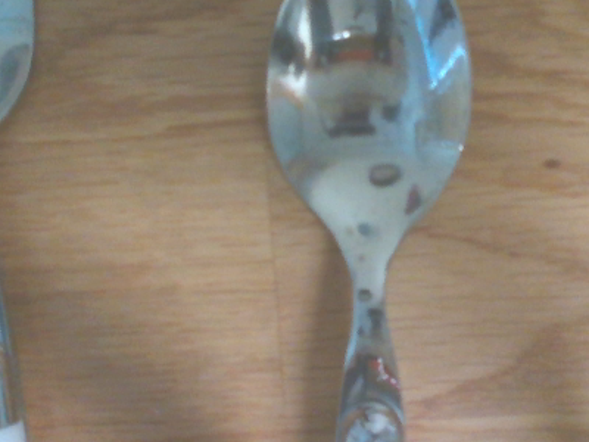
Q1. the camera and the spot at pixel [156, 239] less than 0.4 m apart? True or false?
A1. true

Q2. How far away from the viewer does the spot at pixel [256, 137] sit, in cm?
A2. 17.0

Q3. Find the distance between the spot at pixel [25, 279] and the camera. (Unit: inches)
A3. 6.8

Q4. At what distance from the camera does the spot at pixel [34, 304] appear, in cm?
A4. 17.3

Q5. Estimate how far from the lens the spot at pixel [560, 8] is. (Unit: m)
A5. 0.168

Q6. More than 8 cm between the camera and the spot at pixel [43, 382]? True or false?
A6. true

